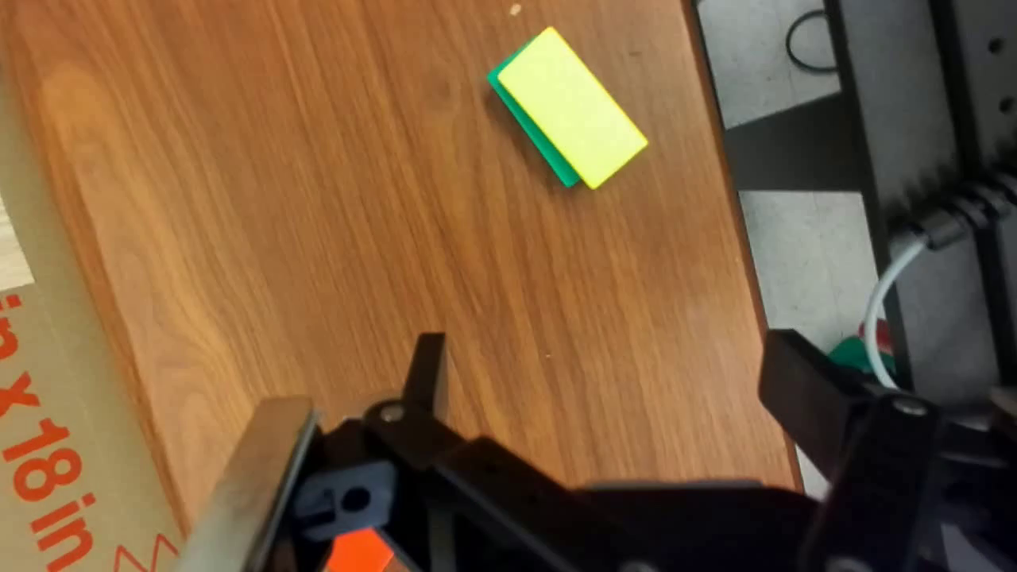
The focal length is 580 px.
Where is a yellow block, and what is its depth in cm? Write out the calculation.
Pixel: (573, 106)
Endpoints: (523, 50), (621, 166)
Span in the image = sqrt((621 - 523)**2 + (166 - 50)**2) = 152 px
Actual span ~ 6.0 cm
Depth = focal length * actual span / span in the image = 580 * 6.0 / 152 = 22.9 cm
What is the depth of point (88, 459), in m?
0.306
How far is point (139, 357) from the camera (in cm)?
32.0
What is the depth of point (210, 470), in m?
0.326
